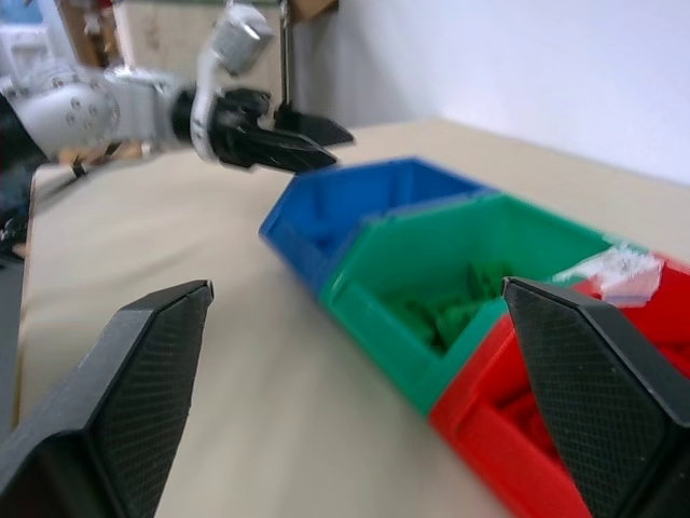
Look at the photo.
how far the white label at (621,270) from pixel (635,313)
3.5 centimetres
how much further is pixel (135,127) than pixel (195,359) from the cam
24.5 centimetres
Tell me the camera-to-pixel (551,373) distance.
8.1 centimetres
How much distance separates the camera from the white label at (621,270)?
24.3 centimetres
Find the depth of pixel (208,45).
32.8 centimetres
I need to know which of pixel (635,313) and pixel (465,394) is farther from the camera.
Pixel (635,313)
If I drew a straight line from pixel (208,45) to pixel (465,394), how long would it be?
30.7 centimetres
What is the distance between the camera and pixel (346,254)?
29.1 centimetres
